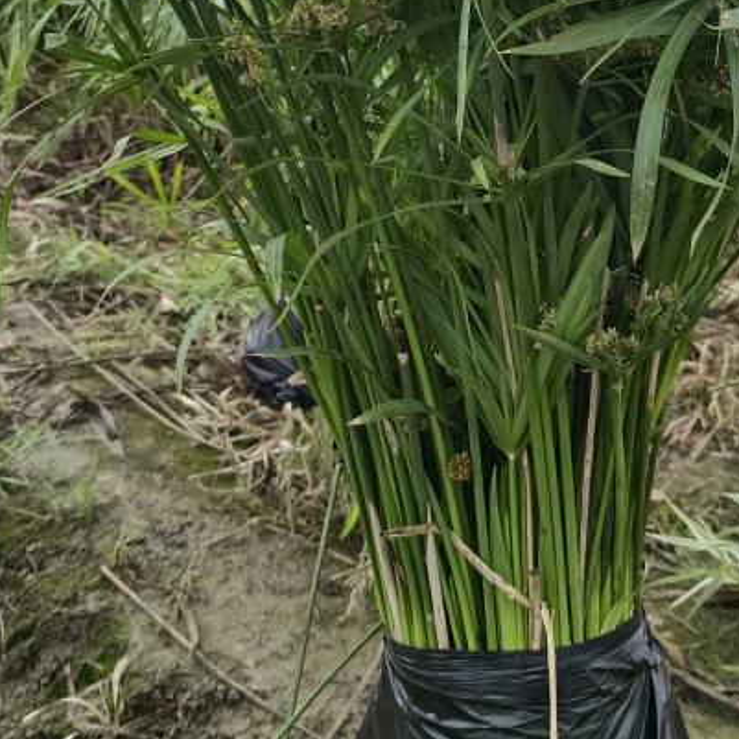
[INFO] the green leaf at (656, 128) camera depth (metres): 1.33
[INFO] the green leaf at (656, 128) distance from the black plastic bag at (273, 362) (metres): 1.44
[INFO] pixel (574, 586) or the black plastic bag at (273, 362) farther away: black plastic bag at (273, 362)
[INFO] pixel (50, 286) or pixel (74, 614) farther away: pixel (50, 286)
